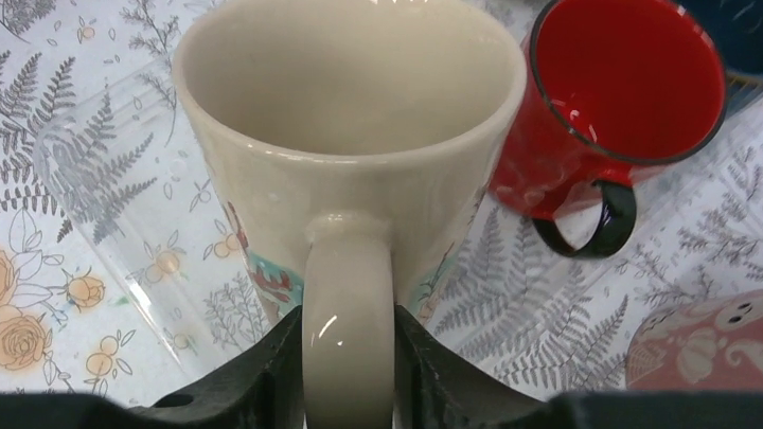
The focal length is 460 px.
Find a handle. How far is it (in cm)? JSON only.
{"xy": [350, 339], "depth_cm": 9.2}
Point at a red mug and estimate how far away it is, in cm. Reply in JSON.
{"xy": [618, 107], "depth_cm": 23.9}
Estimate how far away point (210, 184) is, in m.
0.258
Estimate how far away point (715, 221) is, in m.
0.274
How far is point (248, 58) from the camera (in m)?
0.140
